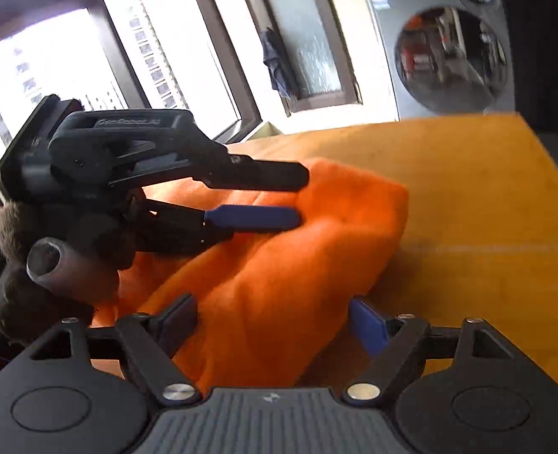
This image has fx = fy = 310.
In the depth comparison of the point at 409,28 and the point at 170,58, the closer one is the point at 409,28.
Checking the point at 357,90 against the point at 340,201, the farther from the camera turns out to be the point at 357,90.
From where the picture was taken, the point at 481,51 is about 101.3cm away.
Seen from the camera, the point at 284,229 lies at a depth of 21.3cm.
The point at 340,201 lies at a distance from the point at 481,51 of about 140.1cm.
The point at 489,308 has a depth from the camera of 16.0cm.
